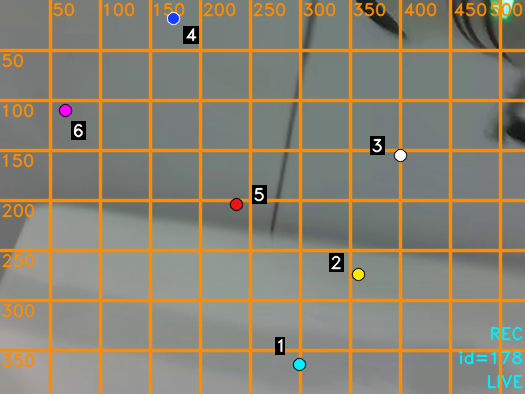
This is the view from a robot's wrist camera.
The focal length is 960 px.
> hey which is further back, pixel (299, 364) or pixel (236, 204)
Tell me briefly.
I'd go with pixel (236, 204).
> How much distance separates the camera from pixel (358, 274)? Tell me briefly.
Roughly 75 centimetres.
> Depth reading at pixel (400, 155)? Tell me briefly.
It's roughly 82 centimetres from the lens.
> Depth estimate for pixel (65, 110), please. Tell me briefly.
The depth is 79 centimetres.
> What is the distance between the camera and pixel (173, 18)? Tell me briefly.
Somewhere near 77 centimetres.
